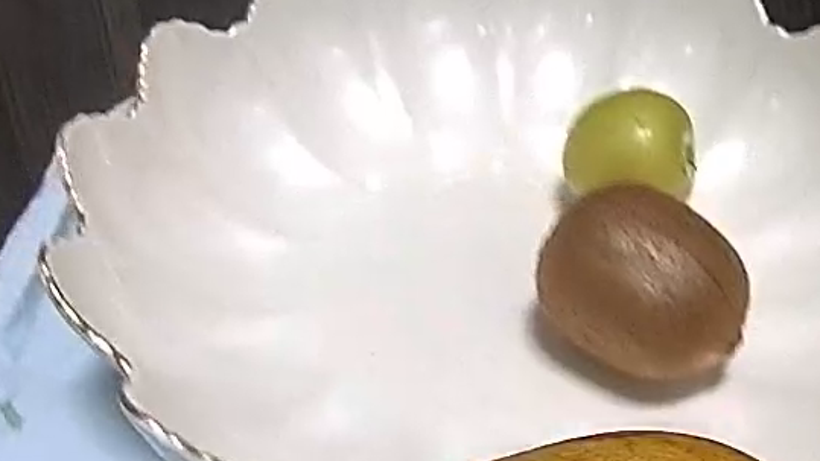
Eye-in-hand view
If the kiwi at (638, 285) were pushed a little toward the left edge of the frame, would it get farther from the centre? Return JSON.
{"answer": "no"}

Would a gripper nudging the kiwi straight to the image's closest side edge push it right or left? Return JSON.
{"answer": "right"}

